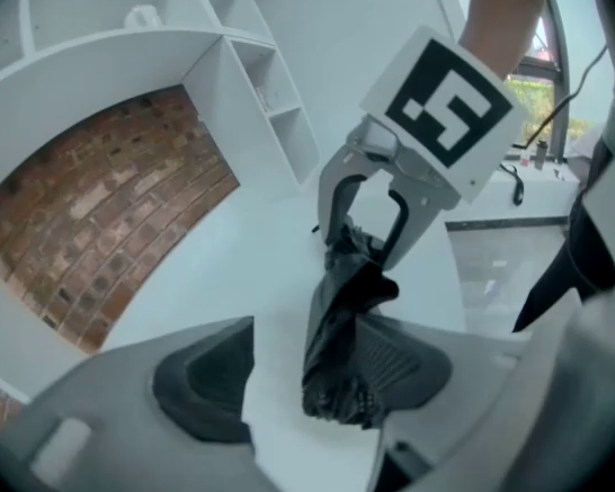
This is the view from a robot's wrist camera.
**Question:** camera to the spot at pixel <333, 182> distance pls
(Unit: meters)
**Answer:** 0.167 m

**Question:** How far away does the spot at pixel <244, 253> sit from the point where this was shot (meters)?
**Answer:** 0.420 m

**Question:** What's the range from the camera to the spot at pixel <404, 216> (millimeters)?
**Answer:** 142 mm

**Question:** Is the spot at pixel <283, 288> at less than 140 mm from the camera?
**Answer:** no

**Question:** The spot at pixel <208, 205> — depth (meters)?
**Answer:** 0.560 m

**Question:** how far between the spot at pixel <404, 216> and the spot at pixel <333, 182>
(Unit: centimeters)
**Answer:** 7.7 cm

